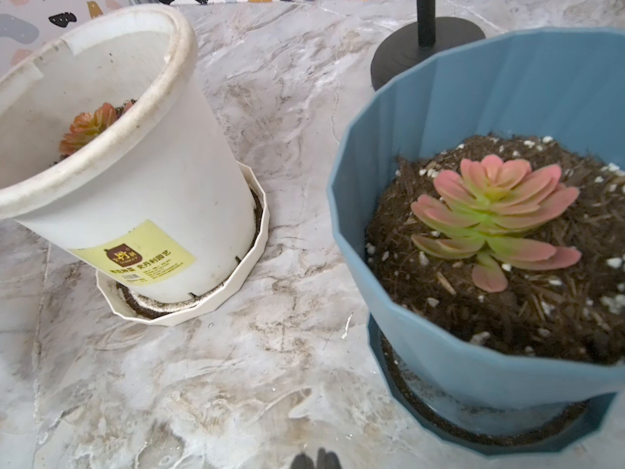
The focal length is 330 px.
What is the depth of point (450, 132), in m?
0.172
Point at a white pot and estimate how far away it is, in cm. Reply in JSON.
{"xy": [147, 203], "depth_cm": 19.2}
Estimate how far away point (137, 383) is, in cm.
25.7
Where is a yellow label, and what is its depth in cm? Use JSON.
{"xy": [144, 257], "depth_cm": 21.9}
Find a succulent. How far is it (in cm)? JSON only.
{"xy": [497, 201], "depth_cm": 13.2}
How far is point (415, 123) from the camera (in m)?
0.163
